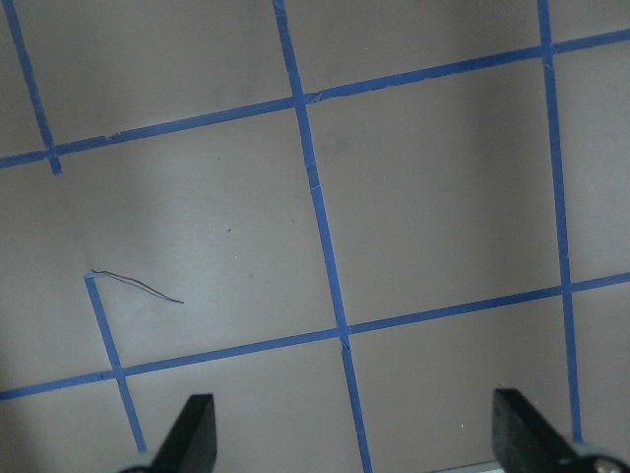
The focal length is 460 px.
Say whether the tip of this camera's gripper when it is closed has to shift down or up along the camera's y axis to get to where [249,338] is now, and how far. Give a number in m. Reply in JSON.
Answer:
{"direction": "down", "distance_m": 0.051}

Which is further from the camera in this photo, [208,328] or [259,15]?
[208,328]

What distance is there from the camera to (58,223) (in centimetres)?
46.0

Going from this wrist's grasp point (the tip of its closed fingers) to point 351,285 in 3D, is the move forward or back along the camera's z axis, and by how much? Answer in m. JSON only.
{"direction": "forward", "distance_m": 0.317}

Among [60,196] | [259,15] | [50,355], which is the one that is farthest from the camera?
[50,355]

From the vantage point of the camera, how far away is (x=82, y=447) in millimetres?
514

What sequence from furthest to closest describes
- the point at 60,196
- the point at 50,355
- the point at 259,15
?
the point at 50,355 > the point at 60,196 > the point at 259,15

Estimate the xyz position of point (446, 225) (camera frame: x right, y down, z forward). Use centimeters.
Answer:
(13.1, -1.1, 46.5)

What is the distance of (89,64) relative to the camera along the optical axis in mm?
428

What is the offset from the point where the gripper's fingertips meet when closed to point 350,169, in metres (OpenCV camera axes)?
(0.022, -0.123, 0.292)

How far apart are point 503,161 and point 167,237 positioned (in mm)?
344

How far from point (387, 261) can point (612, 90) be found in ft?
0.892

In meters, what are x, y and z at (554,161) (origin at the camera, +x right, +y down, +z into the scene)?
(0.235, -0.075, 0.452)

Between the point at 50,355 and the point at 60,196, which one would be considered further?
the point at 50,355

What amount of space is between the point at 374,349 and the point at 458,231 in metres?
0.153

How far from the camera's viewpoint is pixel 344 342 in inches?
19.30

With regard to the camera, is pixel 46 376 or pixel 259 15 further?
pixel 46 376

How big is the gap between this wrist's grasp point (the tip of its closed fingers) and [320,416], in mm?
377

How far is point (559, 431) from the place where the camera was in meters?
0.517

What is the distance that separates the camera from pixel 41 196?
0.454 meters

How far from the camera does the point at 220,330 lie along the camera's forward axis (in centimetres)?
48.6

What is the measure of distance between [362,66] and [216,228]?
0.696 ft

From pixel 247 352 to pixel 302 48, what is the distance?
0.312 m

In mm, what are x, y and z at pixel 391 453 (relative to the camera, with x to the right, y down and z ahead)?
(84, 247, 521)

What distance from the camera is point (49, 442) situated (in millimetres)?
513

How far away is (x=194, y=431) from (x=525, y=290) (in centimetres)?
43.8

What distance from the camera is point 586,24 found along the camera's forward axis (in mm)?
425
